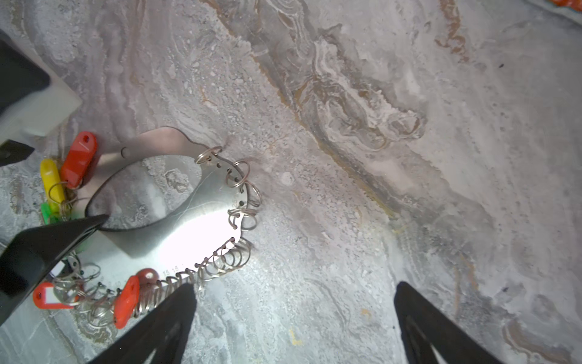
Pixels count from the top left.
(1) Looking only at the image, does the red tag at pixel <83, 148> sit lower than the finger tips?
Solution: No.
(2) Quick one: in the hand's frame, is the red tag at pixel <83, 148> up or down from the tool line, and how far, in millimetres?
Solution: You'd move 30 millimetres up.
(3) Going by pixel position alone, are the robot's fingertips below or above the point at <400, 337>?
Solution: In the image, the robot's fingertips are above the point at <400, 337>.
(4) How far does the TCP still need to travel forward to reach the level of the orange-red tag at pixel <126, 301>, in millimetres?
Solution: 51 millimetres along the approach axis.
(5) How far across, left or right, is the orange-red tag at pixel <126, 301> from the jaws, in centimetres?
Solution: Looks like 14.1 centimetres to the left.
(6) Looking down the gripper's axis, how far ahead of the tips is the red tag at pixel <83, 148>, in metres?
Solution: 0.106 metres or so.
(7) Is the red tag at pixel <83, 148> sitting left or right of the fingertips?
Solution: The red tag at pixel <83, 148>? left.
